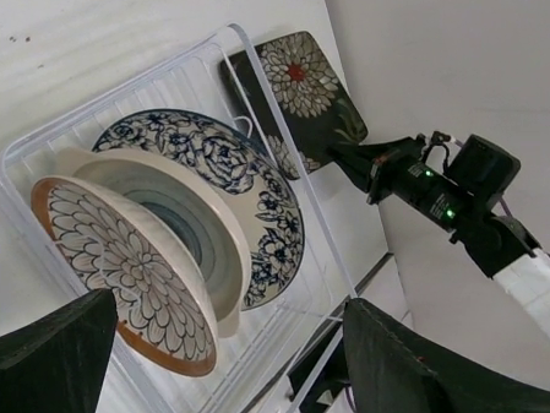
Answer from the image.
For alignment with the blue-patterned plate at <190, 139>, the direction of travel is left.
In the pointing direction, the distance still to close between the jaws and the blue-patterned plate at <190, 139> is 24.8 cm.
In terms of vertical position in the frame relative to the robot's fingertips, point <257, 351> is further down.
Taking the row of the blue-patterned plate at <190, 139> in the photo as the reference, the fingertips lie below it.
